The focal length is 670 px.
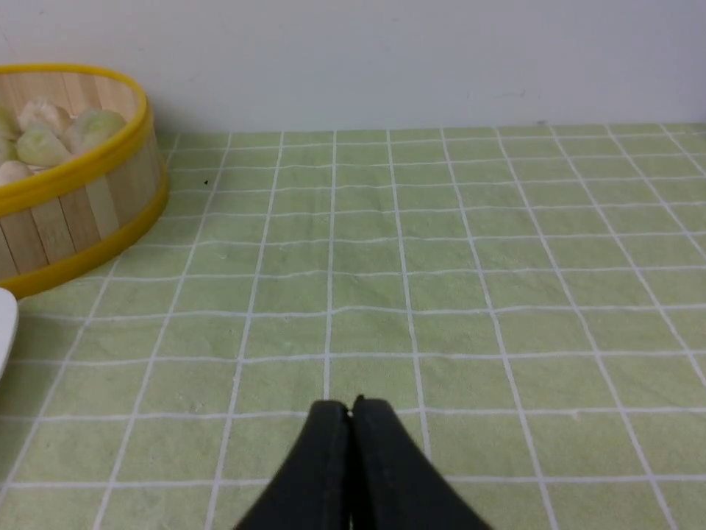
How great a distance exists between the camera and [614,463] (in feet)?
0.974

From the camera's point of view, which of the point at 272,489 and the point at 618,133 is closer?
the point at 272,489

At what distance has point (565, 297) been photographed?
39.8 centimetres

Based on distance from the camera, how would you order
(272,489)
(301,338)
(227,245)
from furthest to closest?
(227,245), (301,338), (272,489)

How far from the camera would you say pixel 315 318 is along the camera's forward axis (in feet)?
1.267

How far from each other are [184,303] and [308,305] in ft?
0.247

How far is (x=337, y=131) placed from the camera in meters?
0.609

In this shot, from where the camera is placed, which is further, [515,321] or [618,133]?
[618,133]

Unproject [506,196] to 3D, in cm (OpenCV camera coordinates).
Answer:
(11.4, -5.0, 50.1)

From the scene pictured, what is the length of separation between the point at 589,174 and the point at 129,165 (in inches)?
13.50

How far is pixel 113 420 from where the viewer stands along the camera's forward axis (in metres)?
0.323

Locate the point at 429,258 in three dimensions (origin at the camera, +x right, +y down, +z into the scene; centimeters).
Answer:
(5.0, -0.4, 43.4)

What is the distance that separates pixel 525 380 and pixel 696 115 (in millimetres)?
383

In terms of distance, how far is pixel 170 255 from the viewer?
0.445 meters

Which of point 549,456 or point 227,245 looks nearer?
point 549,456

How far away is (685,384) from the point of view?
0.337 m

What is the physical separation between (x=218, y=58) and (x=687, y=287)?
15.96 inches

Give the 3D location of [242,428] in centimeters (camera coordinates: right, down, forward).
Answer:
(-5.3, 7.8, 31.7)

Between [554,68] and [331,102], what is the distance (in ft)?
0.629

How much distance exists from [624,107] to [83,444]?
20.14 inches

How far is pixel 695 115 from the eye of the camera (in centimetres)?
59.8

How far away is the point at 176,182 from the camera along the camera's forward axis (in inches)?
20.93

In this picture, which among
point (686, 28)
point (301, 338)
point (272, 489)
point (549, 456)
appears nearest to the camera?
point (272, 489)
